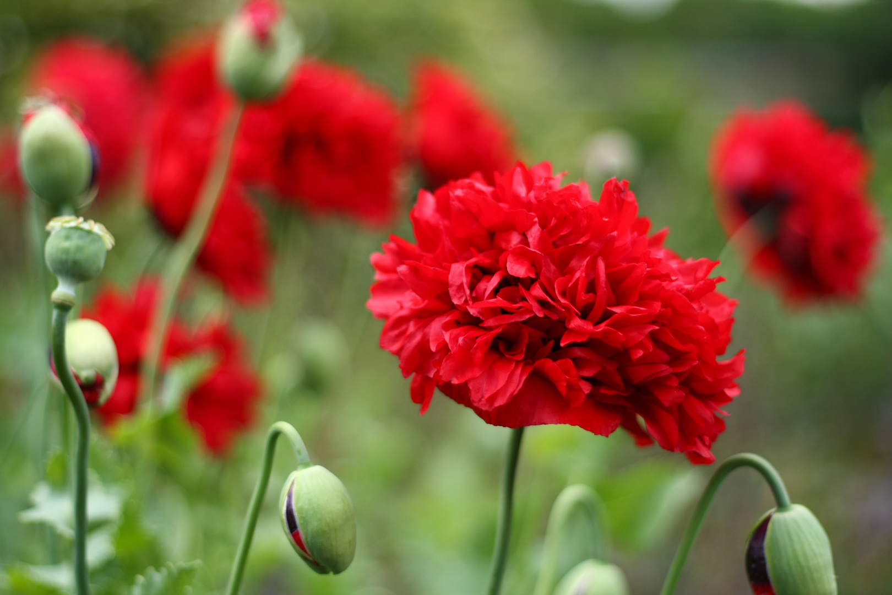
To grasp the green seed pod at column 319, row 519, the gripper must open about 1.8 centimetres.
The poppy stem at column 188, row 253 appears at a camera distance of 38.3 centimetres.
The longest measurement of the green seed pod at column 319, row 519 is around 2.8 centimetres.
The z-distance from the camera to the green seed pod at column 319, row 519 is 27.5 centimetres.
